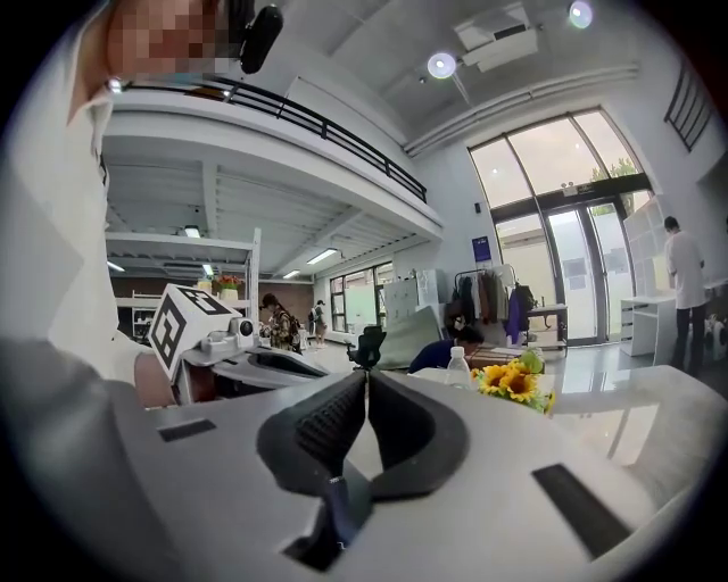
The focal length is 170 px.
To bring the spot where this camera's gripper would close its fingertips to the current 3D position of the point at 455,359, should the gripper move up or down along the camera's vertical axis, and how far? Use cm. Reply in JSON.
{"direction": "down", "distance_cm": 13.0}

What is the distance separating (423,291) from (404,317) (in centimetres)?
69.0

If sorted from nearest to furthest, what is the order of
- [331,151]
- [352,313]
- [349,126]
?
[331,151] < [349,126] < [352,313]

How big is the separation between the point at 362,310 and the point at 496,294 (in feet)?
12.443

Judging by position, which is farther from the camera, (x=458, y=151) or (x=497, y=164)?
(x=458, y=151)

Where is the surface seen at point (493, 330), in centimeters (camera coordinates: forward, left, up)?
(239.4, -205.9, -73.8)

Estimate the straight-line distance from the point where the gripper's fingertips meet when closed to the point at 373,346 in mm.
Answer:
2881

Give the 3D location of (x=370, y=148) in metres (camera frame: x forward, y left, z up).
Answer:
(2.399, -0.042, 2.289)

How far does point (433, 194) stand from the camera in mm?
3489

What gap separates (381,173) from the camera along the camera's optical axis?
206.3cm

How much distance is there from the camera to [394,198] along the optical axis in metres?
2.321

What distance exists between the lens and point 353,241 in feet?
13.033

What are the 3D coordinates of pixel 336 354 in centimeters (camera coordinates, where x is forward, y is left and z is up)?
(450.9, 87.7, -191.0)

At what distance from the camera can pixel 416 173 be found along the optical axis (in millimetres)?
3806

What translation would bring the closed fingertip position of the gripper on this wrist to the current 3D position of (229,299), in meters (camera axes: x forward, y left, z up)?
(0.878, 0.945, -0.044)

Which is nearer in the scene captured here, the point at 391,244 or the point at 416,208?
the point at 416,208

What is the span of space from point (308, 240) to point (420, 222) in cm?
236.8

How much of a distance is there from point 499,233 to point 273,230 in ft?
14.259

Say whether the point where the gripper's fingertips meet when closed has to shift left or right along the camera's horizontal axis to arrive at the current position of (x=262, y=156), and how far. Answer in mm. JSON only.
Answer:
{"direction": "left", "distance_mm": 895}

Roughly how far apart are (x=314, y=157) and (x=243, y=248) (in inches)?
45.81

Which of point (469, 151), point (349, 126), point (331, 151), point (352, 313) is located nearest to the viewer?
point (331, 151)

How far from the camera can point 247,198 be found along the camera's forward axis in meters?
1.925

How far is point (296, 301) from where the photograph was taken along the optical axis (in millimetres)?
5701

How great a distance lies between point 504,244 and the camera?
267.3 cm

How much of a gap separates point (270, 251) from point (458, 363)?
4647mm

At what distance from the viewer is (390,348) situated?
337.4 cm
